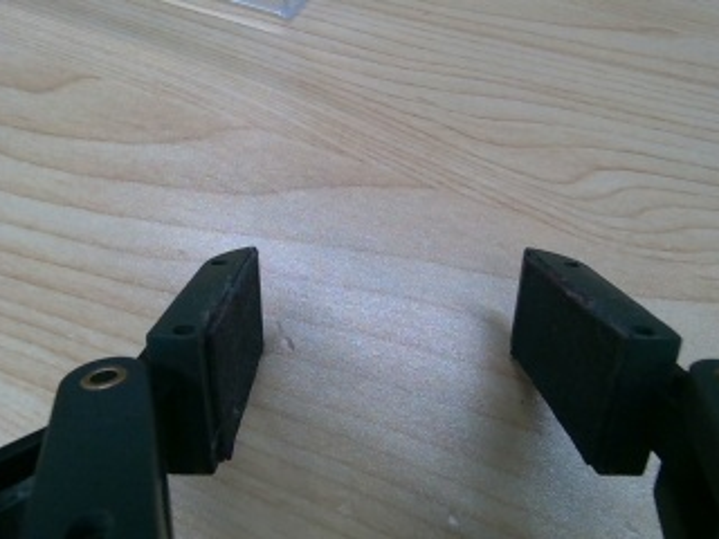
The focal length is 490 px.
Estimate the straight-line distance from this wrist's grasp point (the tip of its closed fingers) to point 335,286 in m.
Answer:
0.013

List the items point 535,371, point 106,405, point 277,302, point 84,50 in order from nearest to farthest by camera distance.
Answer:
point 106,405 → point 535,371 → point 277,302 → point 84,50

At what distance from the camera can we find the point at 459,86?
0.150 metres

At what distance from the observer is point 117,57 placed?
152 millimetres

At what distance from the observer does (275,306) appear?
0.371 feet

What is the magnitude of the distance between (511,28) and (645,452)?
142 mm

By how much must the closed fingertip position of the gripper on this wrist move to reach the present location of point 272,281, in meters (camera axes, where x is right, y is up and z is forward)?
(-0.027, 0.003, 0.003)

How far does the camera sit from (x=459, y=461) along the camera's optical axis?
0.098m

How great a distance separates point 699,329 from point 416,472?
0.243 ft

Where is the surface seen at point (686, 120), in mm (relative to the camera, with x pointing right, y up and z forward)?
(97, 44, 145)

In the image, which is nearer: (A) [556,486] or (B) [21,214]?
(A) [556,486]

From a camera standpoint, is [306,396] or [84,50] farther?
[84,50]

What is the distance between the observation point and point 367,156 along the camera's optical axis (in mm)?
136

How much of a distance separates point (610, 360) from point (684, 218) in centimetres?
8.3

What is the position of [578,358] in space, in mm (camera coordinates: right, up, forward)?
(33, -13, 75)

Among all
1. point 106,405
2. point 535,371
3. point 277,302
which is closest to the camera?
point 106,405

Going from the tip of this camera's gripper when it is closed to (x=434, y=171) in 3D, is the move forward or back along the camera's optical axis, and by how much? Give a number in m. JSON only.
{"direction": "forward", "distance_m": 0.021}

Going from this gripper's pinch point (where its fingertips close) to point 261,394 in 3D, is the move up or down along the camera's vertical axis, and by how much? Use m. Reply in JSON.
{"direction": "down", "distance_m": 0.020}

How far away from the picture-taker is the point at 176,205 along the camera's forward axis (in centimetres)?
12.6

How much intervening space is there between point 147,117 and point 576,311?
0.125 metres

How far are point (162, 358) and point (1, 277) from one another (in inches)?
3.09

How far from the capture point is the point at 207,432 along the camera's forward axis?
0.223 ft

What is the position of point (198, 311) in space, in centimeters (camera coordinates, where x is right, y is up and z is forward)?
(-2.3, -0.6, 7.1)

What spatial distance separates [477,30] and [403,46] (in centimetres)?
2.7

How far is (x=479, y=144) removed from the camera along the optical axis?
138 millimetres

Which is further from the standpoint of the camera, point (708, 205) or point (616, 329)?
point (708, 205)

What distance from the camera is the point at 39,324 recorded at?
0.358ft
